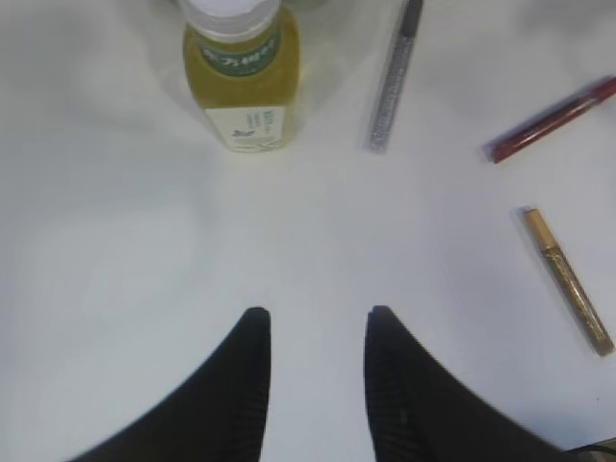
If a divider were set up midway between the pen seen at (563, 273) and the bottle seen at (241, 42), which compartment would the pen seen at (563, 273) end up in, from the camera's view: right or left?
right
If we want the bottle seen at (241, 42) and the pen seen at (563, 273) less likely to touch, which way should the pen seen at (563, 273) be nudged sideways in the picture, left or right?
right
